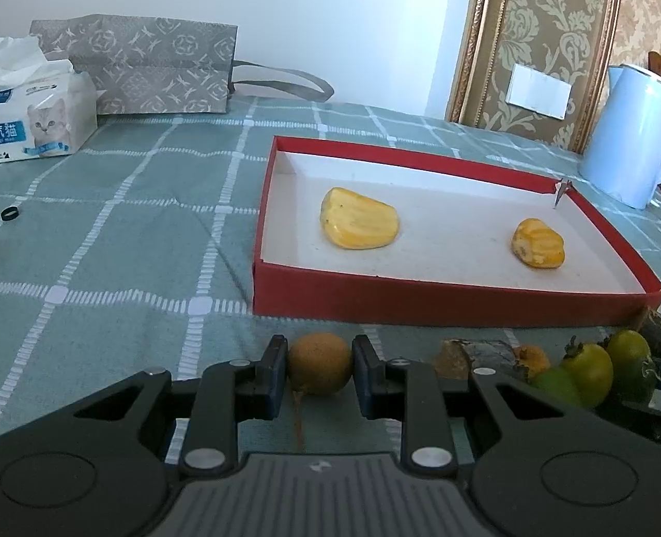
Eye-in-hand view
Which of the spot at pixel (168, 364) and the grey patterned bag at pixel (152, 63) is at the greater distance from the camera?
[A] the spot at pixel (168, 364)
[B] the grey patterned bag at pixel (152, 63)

B

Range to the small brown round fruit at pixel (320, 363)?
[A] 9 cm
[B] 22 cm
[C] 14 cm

C

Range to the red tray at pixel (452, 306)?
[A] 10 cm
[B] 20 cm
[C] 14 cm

B

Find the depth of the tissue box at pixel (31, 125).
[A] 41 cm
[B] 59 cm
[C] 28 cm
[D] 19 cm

C

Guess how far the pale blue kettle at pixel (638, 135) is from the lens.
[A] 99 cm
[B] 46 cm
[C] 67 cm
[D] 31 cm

B

